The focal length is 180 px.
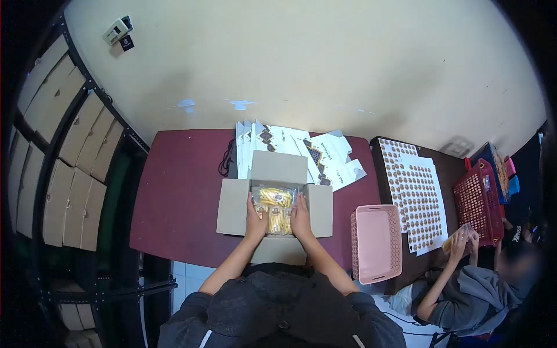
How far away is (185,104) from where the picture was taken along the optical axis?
665mm

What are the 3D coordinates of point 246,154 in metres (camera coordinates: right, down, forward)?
(-0.148, -0.095, 0.747)

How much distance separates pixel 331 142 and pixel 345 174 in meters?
0.171

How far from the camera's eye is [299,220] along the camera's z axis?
0.555 m

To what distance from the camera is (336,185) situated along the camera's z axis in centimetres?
76.7

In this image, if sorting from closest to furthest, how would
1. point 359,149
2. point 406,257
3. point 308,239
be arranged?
point 308,239 → point 406,257 → point 359,149

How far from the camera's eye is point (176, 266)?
116.0 centimetres

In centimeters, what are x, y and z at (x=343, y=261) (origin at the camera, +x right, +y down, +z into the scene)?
(24.9, 34.0, 62.7)

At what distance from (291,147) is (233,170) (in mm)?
273

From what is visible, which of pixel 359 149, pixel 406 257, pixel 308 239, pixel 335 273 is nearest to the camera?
pixel 335 273

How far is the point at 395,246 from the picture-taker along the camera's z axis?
0.627 meters

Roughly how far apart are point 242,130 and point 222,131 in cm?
15.6

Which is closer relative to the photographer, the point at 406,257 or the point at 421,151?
the point at 406,257

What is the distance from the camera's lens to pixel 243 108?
731 millimetres

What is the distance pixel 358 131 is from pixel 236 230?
0.742 metres

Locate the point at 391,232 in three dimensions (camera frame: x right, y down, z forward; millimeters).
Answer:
(503, 257, 670)

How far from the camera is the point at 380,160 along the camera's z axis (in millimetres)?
805

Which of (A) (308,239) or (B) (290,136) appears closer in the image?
(A) (308,239)

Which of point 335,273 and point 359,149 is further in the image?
point 359,149

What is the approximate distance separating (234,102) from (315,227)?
59.2 cm

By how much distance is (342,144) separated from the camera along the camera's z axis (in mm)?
834

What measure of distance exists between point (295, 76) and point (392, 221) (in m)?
0.792

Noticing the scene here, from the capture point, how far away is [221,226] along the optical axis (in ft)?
1.765
